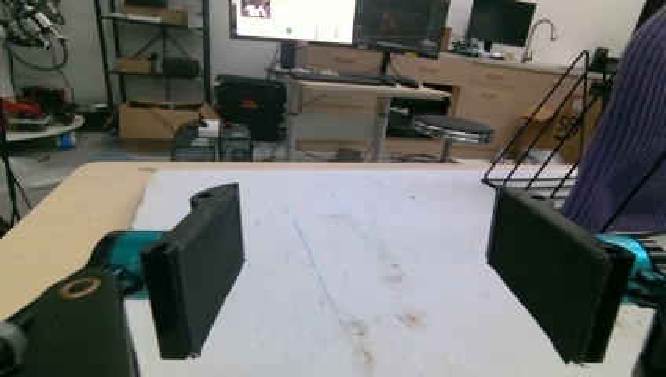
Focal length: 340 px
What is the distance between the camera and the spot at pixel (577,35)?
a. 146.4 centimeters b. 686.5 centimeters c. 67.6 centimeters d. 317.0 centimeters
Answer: d
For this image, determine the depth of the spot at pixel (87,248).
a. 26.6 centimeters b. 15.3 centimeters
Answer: a
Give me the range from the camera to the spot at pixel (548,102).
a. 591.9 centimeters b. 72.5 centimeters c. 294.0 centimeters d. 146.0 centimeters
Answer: c
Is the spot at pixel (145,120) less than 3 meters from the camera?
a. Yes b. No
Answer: a
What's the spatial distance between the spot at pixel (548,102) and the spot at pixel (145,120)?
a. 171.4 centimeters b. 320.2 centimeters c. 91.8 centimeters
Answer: b
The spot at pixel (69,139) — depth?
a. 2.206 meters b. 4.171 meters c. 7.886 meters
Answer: a
